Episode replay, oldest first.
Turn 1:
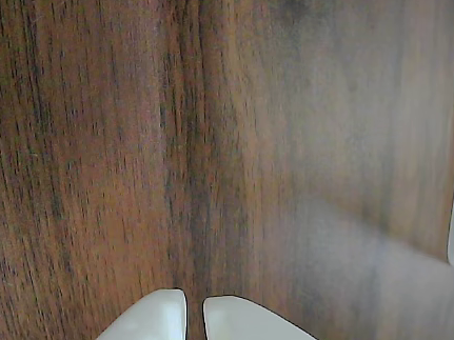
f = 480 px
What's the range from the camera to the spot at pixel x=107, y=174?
About 14.8cm.
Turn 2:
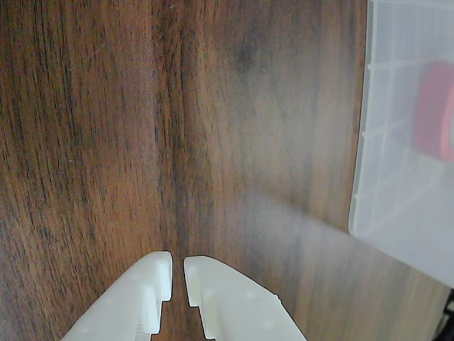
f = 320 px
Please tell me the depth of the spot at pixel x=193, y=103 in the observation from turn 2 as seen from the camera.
Depth: 15.8cm.
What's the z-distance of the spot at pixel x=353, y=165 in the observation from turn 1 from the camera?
Approximately 19.3cm.
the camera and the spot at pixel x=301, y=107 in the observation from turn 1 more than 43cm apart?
Nope.
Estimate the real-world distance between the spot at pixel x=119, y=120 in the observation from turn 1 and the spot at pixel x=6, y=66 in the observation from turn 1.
About 4.0cm.
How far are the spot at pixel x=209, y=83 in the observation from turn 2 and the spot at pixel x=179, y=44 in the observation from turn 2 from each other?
Just about 2.5cm.
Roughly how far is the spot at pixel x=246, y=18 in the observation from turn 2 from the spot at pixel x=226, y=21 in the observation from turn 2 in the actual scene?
~1.2cm
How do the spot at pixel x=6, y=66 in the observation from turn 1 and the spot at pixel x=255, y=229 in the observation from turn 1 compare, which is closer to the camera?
The spot at pixel x=6, y=66 in the observation from turn 1 is the nearer one.
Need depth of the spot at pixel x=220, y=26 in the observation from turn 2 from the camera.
Depth: 15.3cm.
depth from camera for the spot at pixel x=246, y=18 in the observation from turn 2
About 15.9cm.
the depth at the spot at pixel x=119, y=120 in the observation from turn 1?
14.6cm from the camera.
